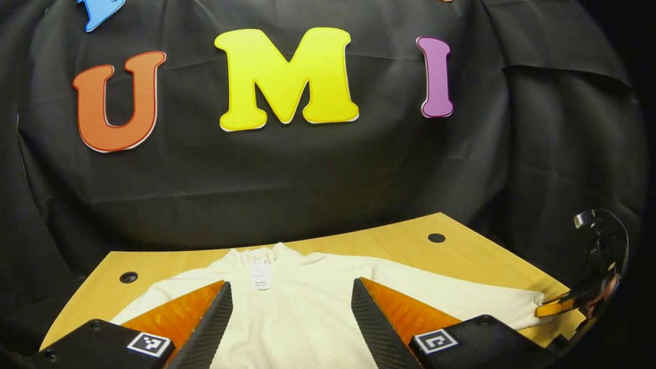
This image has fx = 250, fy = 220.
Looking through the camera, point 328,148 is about 0.608 m away.
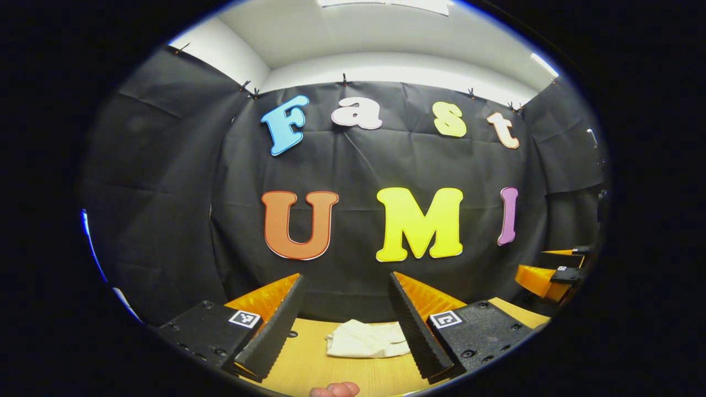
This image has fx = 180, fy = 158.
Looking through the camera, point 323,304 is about 0.561 m away.
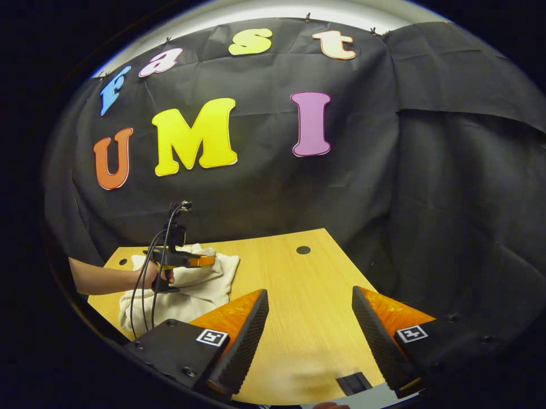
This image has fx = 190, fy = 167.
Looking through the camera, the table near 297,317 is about 0.362 m away.
